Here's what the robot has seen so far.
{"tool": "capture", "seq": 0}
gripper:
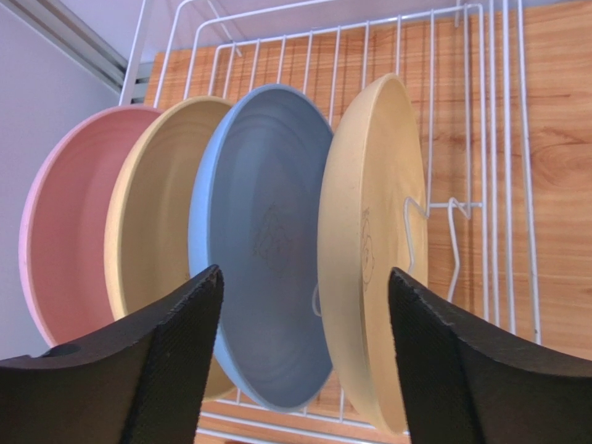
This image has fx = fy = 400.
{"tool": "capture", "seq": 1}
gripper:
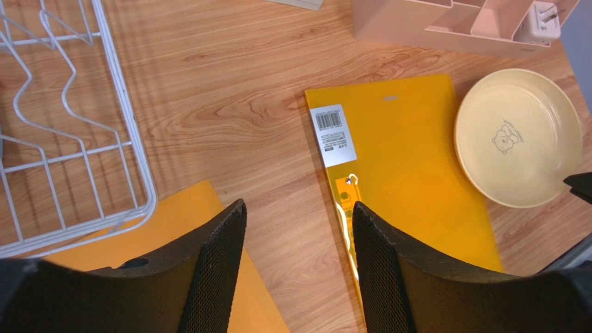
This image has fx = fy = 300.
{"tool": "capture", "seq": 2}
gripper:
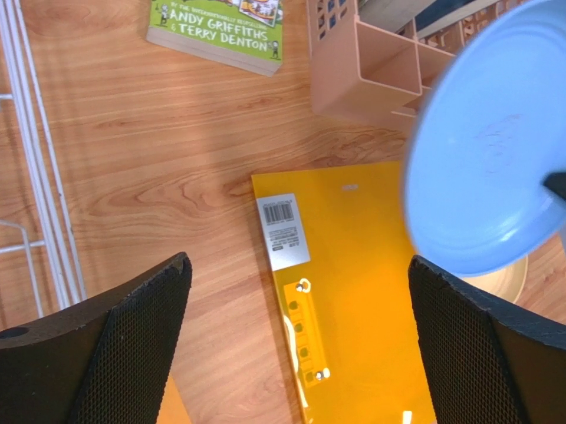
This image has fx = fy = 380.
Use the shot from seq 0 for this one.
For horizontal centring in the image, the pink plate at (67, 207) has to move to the right.
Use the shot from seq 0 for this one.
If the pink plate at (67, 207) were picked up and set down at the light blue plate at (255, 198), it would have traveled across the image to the right.
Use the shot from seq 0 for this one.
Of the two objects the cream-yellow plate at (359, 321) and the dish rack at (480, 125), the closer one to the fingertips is the cream-yellow plate.
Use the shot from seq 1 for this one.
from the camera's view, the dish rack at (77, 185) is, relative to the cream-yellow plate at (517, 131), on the left.
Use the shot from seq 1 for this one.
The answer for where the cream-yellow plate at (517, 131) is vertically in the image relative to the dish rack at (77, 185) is up.
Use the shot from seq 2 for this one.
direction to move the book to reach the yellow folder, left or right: right
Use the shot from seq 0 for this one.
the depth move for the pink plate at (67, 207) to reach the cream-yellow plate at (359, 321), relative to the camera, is closer
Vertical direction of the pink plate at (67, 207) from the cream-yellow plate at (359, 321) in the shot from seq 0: up
